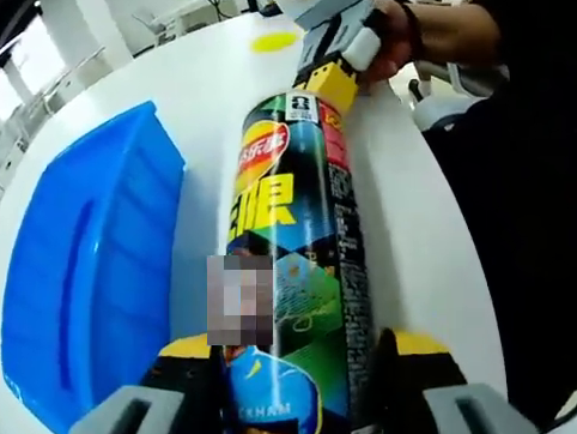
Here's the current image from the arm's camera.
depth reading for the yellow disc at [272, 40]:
35.8 cm
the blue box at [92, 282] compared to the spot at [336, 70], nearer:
the blue box at [92, 282]
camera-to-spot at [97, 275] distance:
8.9 cm
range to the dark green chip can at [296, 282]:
8.0 cm
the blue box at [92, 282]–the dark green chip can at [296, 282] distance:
9.1 cm
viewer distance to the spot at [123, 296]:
10.6 cm
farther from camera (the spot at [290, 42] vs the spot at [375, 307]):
the spot at [290, 42]
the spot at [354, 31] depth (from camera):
13.9 cm
